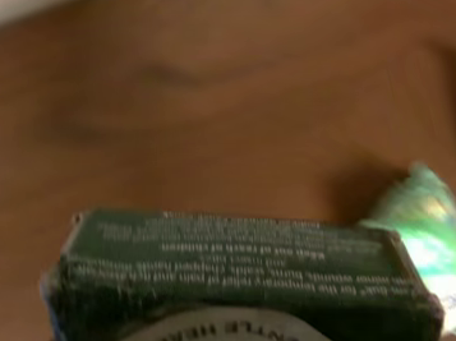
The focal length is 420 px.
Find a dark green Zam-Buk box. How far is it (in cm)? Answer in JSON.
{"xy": [243, 291], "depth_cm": 6.5}
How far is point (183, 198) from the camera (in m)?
0.283
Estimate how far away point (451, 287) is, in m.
0.256
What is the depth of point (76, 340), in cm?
6.6
